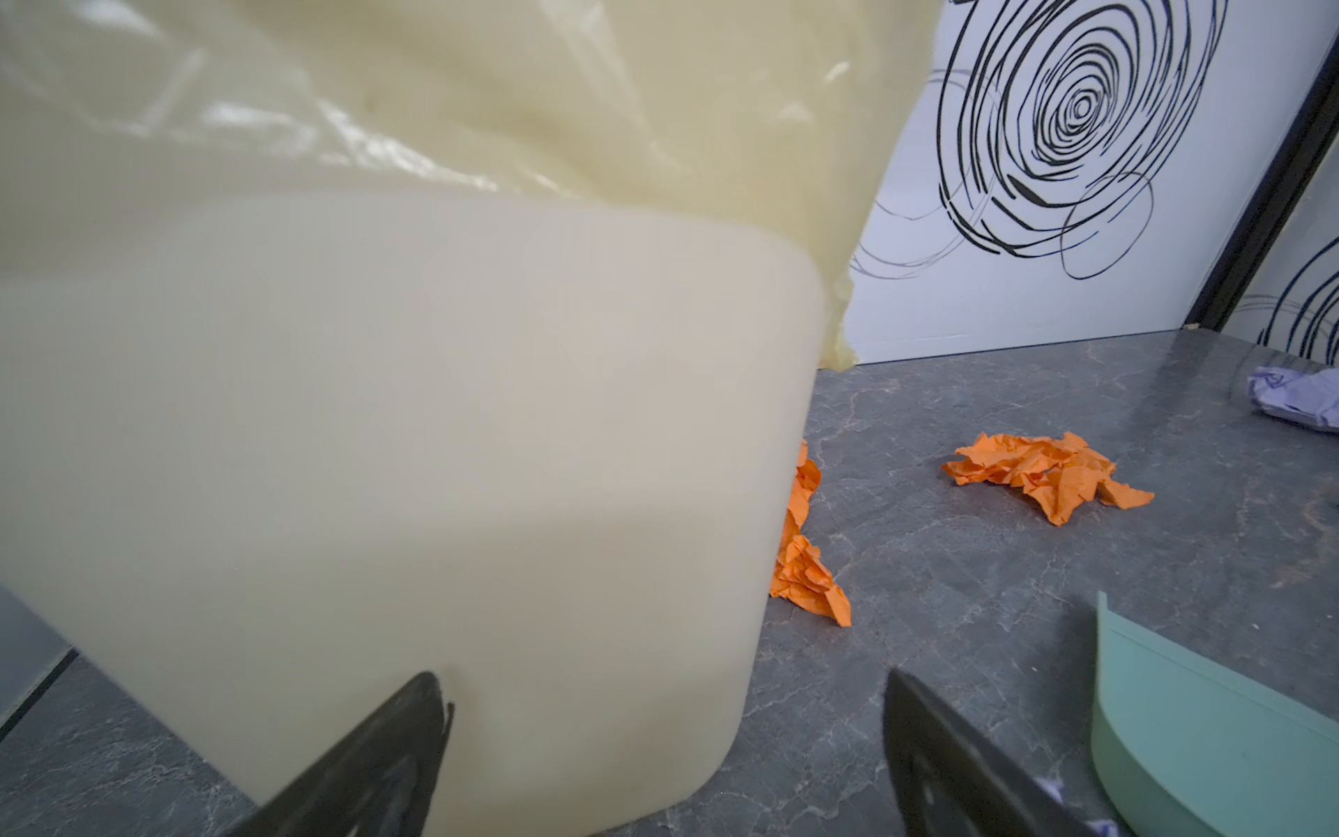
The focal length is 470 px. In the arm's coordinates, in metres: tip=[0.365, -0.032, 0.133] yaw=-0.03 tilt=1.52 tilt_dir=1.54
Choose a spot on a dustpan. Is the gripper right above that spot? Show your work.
Dustpan: pixel (1194, 724)
Spot straight below the gripper: below the picture
Offset right in the picture ≈ 0.245 m
Offset up in the picture ≈ 0.063 m
Picture right, in the arm's axes = (cos(yaw), sin(yaw)) = (cos(-0.03), sin(-0.03)) = (1.000, -0.030)
Picture up, in the arm's axes = (-sin(yaw), cos(yaw)) = (0.030, 1.000)
Move = offset right * picture right + offset up * picture up = 0.245 * (1.000, -0.030) + 0.063 * (0.030, 1.000) = (0.247, 0.056) m
Target = tip + move = (0.365, -0.032) + (0.247, 0.056) = (0.612, 0.024) m
Length of the move = sqrt(0.247^2 + 0.056^2) = 0.253 m
Lined up (within 0.02 m)? 0.253 >= 0.02, so no
